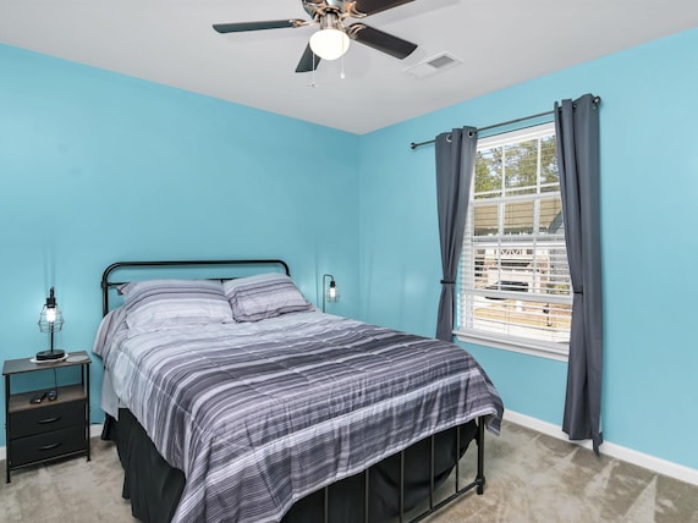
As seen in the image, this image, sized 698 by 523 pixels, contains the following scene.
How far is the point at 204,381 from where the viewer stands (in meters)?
1.69

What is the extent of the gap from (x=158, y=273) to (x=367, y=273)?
223 centimetres

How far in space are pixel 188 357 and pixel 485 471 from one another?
6.38 feet

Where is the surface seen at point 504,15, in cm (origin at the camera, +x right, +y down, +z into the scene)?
(90, -142, 235)

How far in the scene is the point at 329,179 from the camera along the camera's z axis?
14.7 ft

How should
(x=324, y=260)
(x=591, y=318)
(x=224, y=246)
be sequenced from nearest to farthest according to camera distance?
(x=591, y=318) → (x=224, y=246) → (x=324, y=260)

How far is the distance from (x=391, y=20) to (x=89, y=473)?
3.26 meters

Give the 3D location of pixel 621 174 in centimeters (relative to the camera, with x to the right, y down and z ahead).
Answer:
(184, -59, 276)

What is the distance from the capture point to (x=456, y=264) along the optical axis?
12.1 ft

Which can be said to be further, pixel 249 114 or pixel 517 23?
pixel 249 114

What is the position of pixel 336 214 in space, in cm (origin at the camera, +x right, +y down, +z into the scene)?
(-14, -53, 455)

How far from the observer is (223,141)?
3655 millimetres

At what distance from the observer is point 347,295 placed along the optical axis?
4660mm

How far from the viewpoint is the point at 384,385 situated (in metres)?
1.86

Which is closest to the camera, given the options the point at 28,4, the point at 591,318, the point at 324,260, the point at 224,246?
the point at 28,4

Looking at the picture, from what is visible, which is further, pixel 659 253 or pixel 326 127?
pixel 326 127

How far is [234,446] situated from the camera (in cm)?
141

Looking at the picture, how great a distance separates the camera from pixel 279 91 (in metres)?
3.45

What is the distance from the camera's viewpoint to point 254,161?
3872mm

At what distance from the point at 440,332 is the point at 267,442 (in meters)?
2.57

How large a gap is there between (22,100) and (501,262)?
3766mm

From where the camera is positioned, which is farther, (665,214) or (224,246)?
(224,246)

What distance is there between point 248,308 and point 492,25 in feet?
8.26
